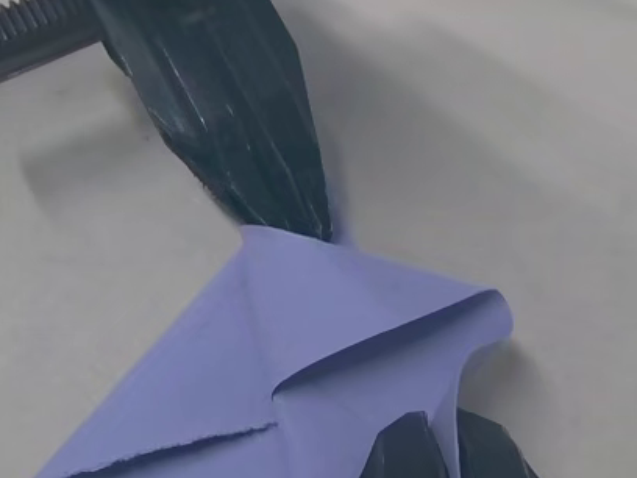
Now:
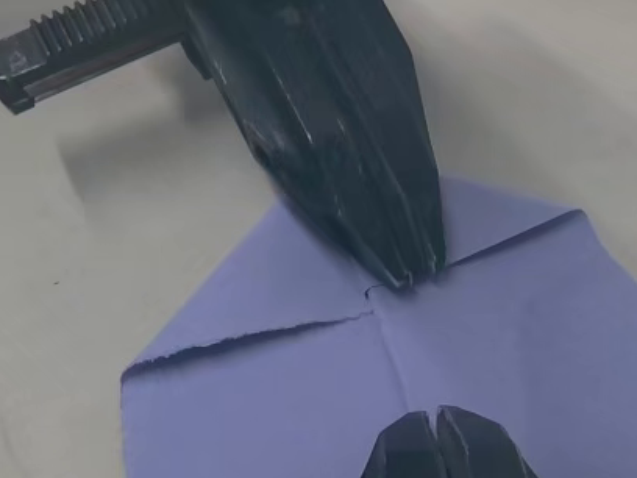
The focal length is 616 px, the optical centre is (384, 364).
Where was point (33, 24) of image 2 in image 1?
moved
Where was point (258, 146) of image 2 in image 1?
moved
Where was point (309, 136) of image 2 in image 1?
moved
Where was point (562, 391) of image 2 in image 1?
out of view
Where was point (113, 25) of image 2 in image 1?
moved
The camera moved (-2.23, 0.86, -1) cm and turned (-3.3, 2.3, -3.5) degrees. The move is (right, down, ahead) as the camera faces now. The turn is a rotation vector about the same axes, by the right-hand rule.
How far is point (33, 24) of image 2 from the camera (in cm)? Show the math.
Same point in image 1: it moved, so can't triangulate
Depth by eye ≈ 12.1 cm
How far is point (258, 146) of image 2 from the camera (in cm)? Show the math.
Same point in image 1: it moved, so can't triangulate
Depth by eye ≈ 11.6 cm
